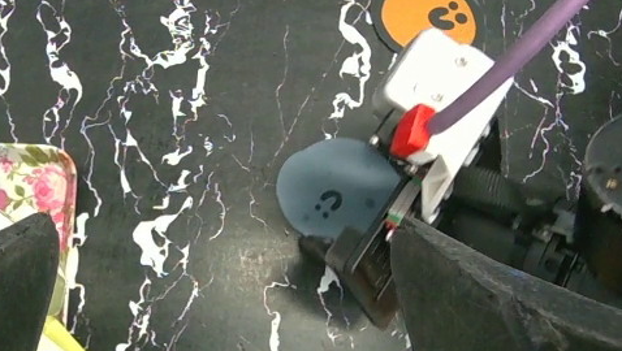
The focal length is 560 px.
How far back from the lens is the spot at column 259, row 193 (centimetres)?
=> about 40 cm
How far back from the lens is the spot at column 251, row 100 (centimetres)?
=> about 42 cm
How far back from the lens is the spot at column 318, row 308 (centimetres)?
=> about 39 cm
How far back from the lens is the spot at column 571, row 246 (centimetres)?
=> about 27 cm
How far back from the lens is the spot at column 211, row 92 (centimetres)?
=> about 41 cm
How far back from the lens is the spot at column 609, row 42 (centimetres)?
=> about 48 cm
